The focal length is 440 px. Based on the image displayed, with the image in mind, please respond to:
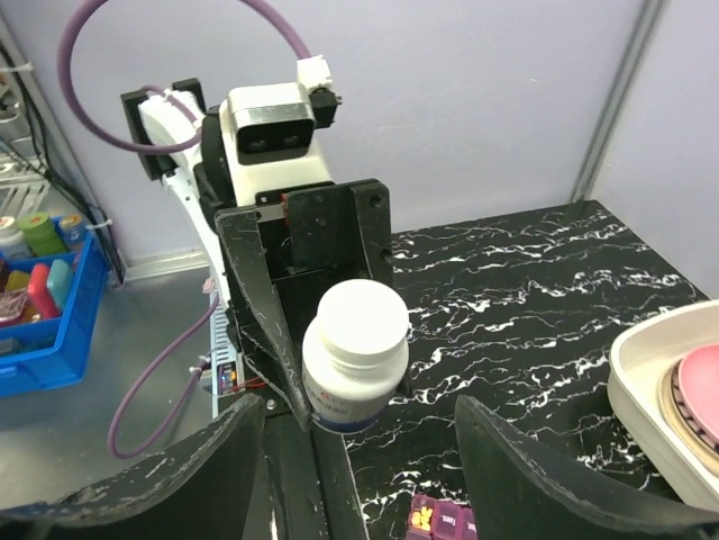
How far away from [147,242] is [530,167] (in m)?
0.786

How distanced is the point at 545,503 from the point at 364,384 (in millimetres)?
124

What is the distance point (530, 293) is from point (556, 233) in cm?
15.5

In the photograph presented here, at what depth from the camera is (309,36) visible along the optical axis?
673mm

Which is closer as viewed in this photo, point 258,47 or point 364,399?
point 364,399

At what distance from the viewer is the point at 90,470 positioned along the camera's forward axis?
1.727 ft

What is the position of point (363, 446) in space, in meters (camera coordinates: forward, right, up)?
(0.556, -0.001, -0.216)

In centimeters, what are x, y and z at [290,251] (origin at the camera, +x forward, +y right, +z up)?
(27.5, -4.6, 1.5)

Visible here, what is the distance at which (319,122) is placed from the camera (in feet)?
0.837

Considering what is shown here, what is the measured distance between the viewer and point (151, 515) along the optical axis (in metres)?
0.068

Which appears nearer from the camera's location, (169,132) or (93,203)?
(169,132)

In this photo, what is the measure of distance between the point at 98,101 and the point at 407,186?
1.825ft

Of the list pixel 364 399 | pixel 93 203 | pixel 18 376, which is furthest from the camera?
pixel 93 203

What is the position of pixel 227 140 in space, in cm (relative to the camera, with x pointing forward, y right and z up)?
(24.7, -7.7, 7.6)

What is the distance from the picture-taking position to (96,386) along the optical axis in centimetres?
59.9

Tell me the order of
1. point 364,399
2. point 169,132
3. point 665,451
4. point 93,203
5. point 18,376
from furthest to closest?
point 93,203, point 18,376, point 665,451, point 169,132, point 364,399

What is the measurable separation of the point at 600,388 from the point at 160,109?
0.637 meters

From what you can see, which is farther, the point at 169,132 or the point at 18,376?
the point at 18,376

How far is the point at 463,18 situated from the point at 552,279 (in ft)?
1.479

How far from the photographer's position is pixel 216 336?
2.119ft

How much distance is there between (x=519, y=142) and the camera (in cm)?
90.2

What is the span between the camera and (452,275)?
733 mm

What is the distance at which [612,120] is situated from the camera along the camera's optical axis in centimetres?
91.5
